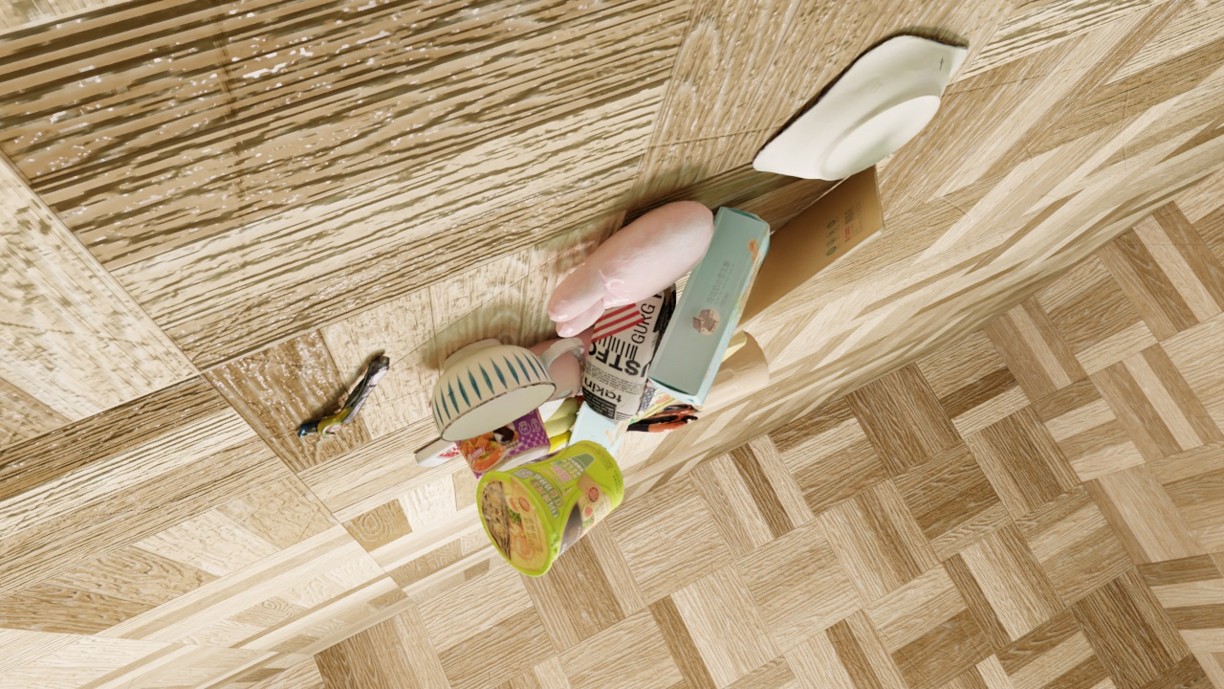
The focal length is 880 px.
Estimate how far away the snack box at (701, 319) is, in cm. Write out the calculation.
Edge pixels: (752, 214), (672, 397)
Actual size ≈ 18.3 cm
Size in pixels = √((752 - 672)² + (397 - 214)²) = 200 px
Distance from the camera = focal length · actual size / size in pixels = 880 · 18.3 / 200 = 80.5 cm
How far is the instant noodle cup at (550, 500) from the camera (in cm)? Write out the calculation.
Edge pixels: (494, 546), (602, 446)
Actual size ≈ 14.9 cm
Size in pixels = √((602 - 494)² + (546 - 446)²) = 147 px
Distance from the camera = focal length · actual size / size in pixels = 880 · 14.9 / 147 = 89.2 cm
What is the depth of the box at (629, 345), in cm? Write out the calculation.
Edge pixels: (662, 290), (630, 419)
Actual size ≈ 13.0 cm
Size in pixels = √((662 - 630)² + (419 - 290)²) = 133 px
Distance from the camera = focal length · actual size / size in pixels = 880 · 13.0 / 133 = 86.0 cm
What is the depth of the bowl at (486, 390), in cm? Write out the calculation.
Edge pixels: (433, 415), (542, 361)
Actual size ≈ 11.4 cm
Size in pixels = √((542 - 433)² + (415 - 361)²) = 122 px
Distance from the camera = focal length · actual size / size in pixels = 880 · 11.4 / 122 = 82.2 cm
